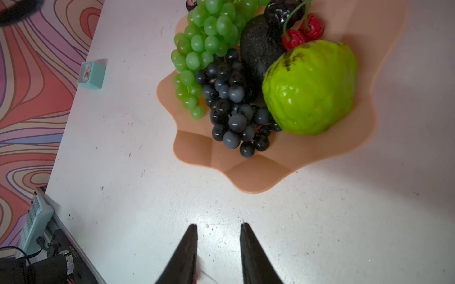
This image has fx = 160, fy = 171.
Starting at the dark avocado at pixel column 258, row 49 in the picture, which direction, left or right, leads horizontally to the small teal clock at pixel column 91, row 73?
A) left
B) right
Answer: A) left
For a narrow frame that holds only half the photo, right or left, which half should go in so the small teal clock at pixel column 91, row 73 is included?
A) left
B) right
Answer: A) left
